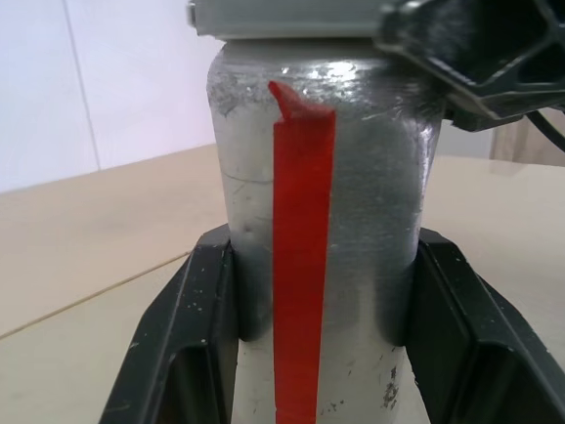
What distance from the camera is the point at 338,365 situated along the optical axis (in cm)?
7.8

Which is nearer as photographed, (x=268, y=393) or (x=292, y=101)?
(x=292, y=101)

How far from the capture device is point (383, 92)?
59mm

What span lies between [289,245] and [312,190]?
0.011 meters

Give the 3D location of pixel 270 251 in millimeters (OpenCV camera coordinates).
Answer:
(-2, 7, 71)

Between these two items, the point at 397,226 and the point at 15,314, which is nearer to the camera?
the point at 397,226

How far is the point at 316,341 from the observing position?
75 millimetres

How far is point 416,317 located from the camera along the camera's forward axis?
0.257 feet

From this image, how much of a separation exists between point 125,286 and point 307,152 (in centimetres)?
26.0

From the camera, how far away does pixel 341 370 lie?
0.079 metres

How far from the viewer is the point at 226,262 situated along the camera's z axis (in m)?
0.075

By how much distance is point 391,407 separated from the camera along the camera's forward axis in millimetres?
93

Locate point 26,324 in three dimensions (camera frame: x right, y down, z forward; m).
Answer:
(-0.162, 0.072, 0.240)

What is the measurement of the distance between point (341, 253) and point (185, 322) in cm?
2.8

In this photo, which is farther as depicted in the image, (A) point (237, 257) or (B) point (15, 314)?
(B) point (15, 314)

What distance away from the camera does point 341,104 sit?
0.192ft

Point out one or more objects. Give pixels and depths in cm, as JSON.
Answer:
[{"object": "jar", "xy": [322, 261], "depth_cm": 6.7}]
